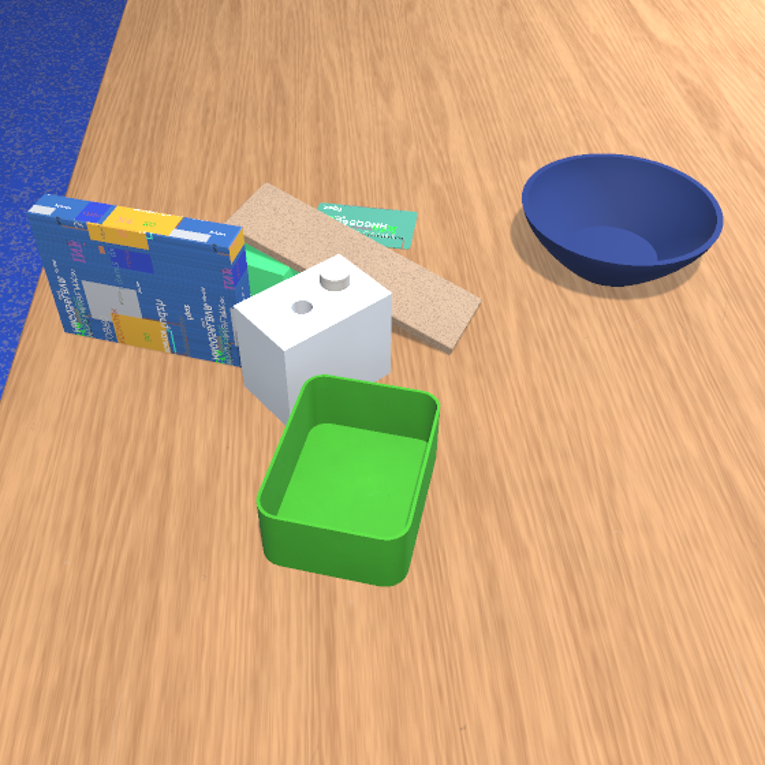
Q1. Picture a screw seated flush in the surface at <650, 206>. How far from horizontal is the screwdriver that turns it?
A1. About 41°

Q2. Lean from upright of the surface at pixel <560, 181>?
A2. About 31°

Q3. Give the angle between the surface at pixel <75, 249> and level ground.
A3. About 90°

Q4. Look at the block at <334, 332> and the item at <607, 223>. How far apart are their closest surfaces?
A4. About 147 millimetres

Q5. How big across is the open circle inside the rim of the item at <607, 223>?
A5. About 143 millimetres

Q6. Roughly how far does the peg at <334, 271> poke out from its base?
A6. About 9 millimetres

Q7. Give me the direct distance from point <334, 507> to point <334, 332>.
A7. About 108 millimetres

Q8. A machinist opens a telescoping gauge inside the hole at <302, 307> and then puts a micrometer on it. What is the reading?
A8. About 14 millimetres

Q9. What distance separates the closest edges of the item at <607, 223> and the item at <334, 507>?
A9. About 175 millimetres

